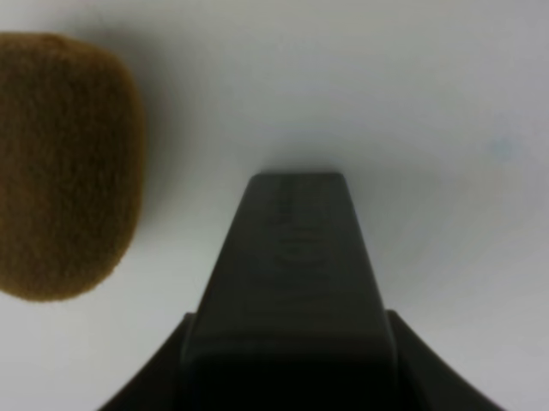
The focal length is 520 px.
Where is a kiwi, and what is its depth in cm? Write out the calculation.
Position in the image: (60, 163)
Edges: (72, 39), (72, 297)
Size in pixels = 297 - 39 = 258 px
Actual size ≈ 7.1 cm
Distance from the camera = focal length × actual size / size in pixels = 520 × 7.1 / 258 = 14.3 cm
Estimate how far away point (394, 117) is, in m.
0.181
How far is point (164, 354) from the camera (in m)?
0.097
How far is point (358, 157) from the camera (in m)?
0.184
